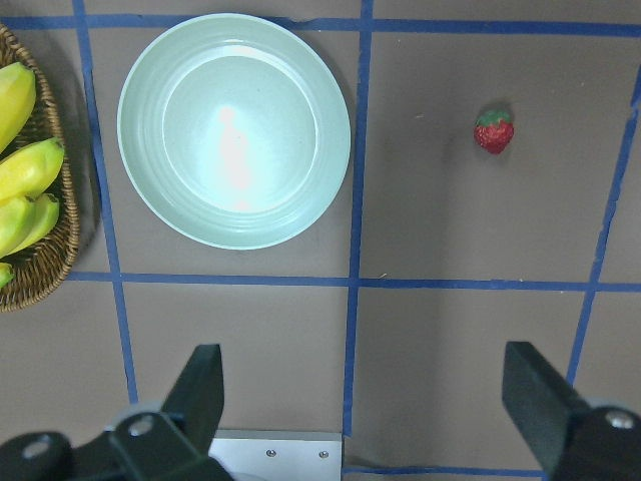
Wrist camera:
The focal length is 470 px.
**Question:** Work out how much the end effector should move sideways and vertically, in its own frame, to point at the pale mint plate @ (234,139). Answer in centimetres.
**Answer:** left: 10.1 cm and up: 7.2 cm

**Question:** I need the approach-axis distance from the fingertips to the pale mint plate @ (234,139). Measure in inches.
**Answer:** 10.9 in

